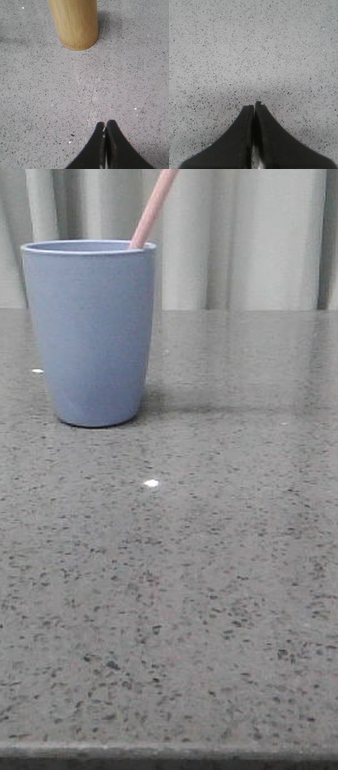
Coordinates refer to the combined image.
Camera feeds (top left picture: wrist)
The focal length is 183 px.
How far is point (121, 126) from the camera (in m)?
0.28
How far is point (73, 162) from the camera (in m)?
0.07
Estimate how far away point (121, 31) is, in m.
0.38
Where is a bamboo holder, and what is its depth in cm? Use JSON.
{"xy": [74, 23], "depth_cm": 29.6}
